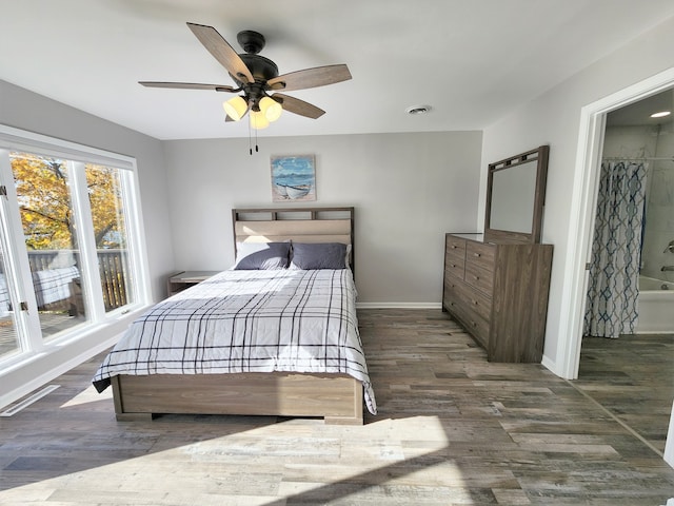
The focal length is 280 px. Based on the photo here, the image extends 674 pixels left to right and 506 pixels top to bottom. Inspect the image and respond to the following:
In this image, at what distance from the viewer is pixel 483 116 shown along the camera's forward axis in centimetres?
303

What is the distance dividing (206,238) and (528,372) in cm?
401

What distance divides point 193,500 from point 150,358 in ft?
2.73

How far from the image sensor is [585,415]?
6.03 feet

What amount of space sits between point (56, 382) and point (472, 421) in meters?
3.26

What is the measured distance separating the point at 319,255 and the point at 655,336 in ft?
12.0

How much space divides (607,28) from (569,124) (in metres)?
0.71

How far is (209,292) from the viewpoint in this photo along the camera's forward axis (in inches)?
93.8

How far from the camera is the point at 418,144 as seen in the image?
360 centimetres

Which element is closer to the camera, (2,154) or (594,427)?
(594,427)

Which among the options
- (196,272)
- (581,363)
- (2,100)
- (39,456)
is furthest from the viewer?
(196,272)

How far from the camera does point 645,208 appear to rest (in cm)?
277

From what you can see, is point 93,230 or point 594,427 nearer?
point 594,427

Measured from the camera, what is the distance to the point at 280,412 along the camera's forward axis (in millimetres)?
1814

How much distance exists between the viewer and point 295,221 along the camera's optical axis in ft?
12.1

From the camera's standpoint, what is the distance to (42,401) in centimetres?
206

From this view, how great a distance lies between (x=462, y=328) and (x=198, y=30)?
342cm

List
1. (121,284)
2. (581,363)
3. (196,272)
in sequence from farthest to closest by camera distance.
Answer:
(196,272), (121,284), (581,363)

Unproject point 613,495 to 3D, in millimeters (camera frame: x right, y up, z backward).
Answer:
(1316, -1156, -1319)

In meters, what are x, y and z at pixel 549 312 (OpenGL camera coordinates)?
(1.85, -0.52, -2.41)

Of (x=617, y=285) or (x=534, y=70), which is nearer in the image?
(x=534, y=70)

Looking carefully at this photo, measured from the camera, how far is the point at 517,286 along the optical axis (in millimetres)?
2416

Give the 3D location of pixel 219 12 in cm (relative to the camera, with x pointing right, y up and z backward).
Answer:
(-60, 122, -141)
